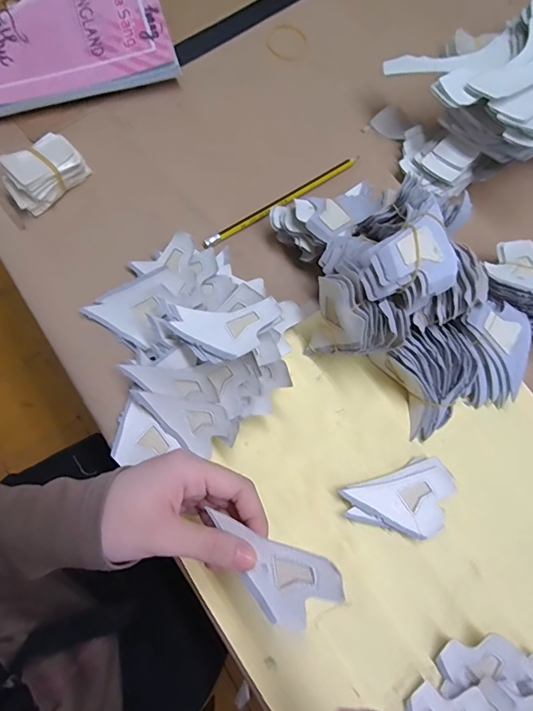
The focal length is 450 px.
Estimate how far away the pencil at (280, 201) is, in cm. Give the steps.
Edges: (203, 246), (355, 160)
Actual size across the view ≈ 16.5 cm
Apparent size = √((355 − 203)² + (246 − 160)²) = 175 px
Depth = focal length × actual size / apparent size = 450 × 16.5 / 175 = 42.4 cm
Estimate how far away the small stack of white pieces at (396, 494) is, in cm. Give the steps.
Edges: (338, 491), (454, 491)
Actual size across the view ≈ 9.0 cm
Apparent size = 454 − 338 = 116 px
Depth = focal length × actual size / apparent size = 450 × 9.0 / 116 = 34.9 cm
